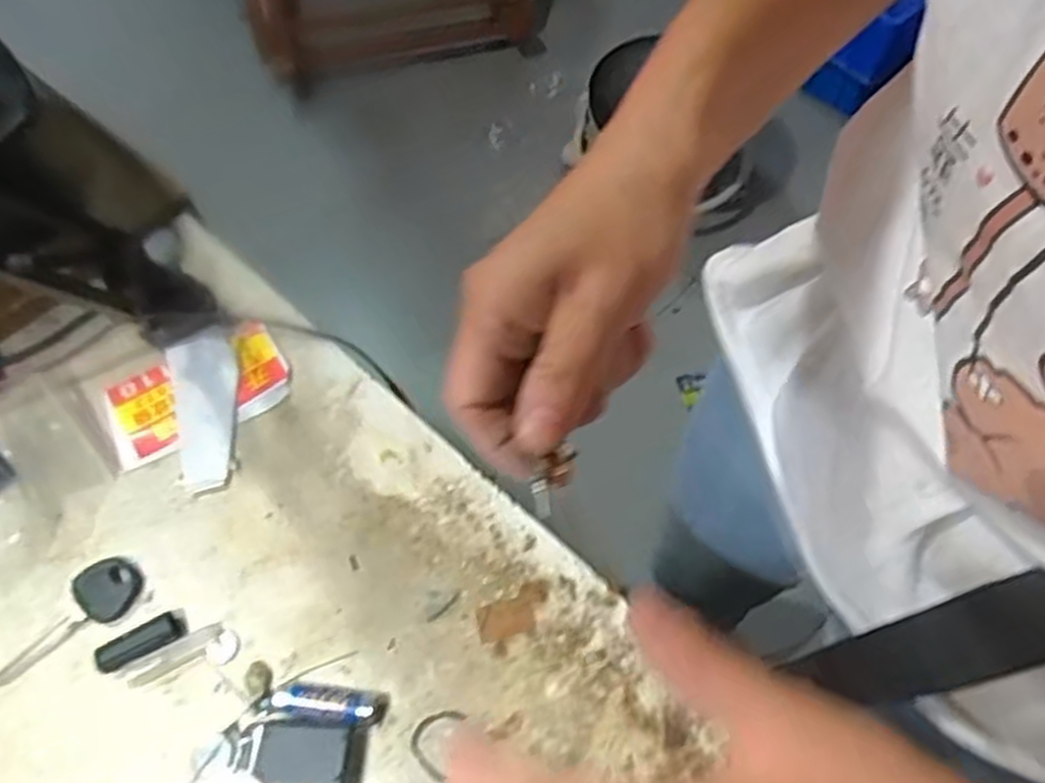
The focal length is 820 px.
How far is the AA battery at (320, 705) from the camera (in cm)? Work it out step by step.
Edge pixels: (268, 697), (385, 708)
Actual size ≈ 5.8 cm
Size in pixels = √((385 − 268)² + (708 − 697)²) = 118 px
Distance from the camera = focal length × actual size ÷ size in pixels = 820 × 5.8 ÷ 118 = 40.3 cm
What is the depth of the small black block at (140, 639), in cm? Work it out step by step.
Edge pixels: (95, 664), (184, 619)
Actual size ≈ 5.1 cm
Size in pixels = √((184 − 95)² + (664 − 619)²) = 100 px
Distance from the camera = focal length × actual size ÷ size in pixels = 820 × 5.1 ÷ 100 = 41.8 cm
